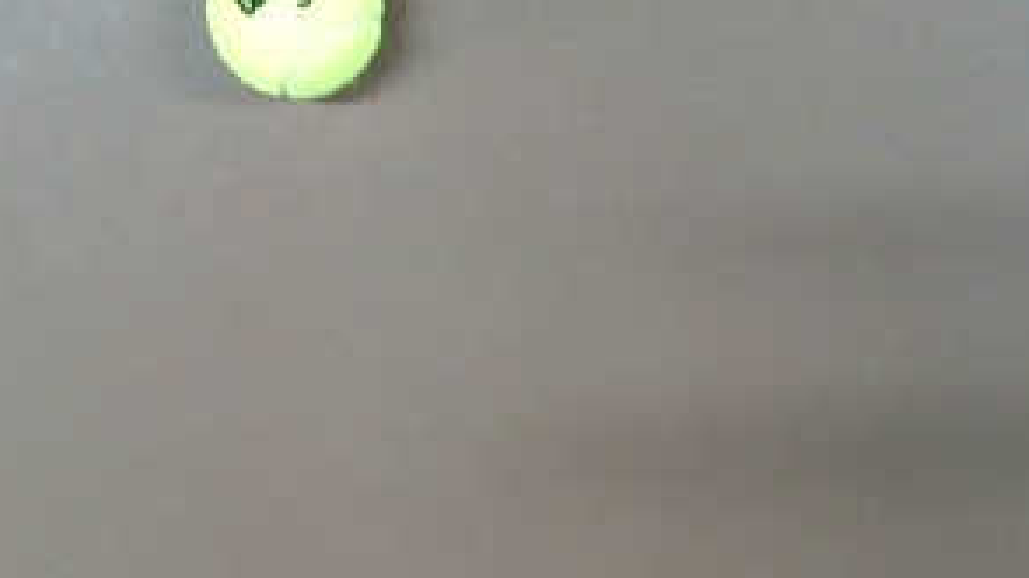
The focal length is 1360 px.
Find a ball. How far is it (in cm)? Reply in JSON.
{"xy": [292, 12], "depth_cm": 50.7}
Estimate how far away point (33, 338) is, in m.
0.598
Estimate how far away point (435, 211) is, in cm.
58.3
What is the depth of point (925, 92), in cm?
56.9
